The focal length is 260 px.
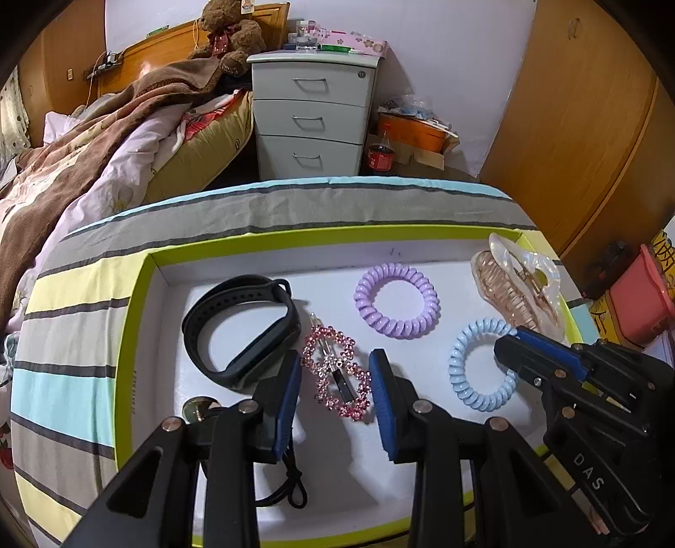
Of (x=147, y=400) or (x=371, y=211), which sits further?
(x=371, y=211)

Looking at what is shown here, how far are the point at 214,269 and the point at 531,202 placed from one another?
943mm

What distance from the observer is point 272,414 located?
0.07 m

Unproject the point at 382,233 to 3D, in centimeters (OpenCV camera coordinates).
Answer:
(3.0, -3.5, 15.6)

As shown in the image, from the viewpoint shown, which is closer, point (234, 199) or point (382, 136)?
point (234, 199)

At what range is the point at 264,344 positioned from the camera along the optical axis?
4.60 inches

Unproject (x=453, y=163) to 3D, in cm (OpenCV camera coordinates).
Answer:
(63.1, -66.8, 114.8)

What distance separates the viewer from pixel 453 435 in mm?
63

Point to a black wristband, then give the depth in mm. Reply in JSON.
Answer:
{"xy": [238, 325], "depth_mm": 140}

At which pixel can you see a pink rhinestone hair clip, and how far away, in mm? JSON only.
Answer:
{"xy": [336, 371], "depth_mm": 125}

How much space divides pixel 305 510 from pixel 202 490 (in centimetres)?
5.1

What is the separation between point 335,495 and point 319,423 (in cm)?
3.9

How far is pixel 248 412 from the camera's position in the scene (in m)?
0.07

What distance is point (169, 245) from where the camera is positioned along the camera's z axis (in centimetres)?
17.1

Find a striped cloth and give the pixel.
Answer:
[68,363]

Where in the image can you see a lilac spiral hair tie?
[397, 299]

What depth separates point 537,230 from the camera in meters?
0.24

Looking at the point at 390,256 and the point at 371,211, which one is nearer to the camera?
the point at 390,256

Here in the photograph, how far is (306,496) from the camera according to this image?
93 mm

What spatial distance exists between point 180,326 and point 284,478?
10.4cm

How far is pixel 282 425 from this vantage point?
73 millimetres
